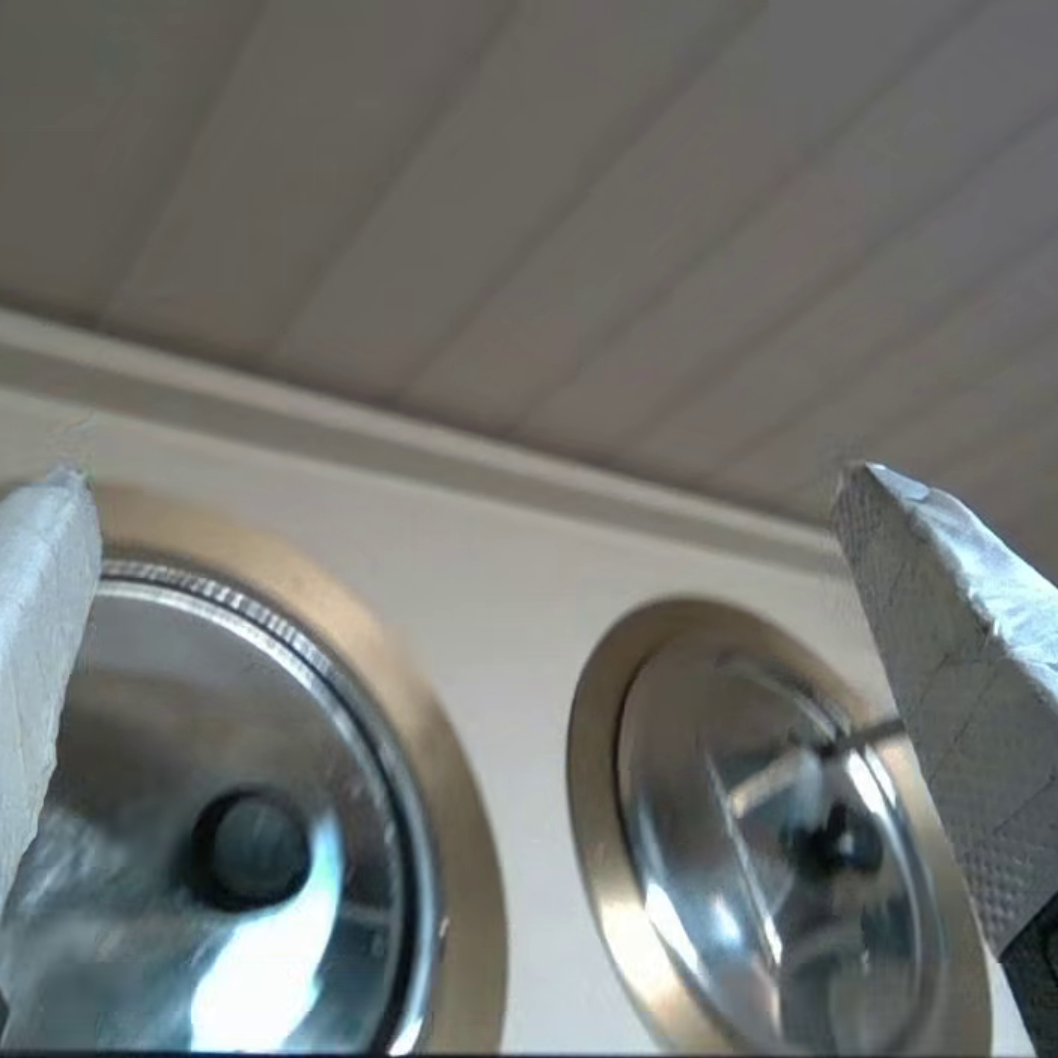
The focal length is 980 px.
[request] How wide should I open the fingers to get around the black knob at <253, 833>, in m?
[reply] 0.040
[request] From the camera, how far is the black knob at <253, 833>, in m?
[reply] 0.329
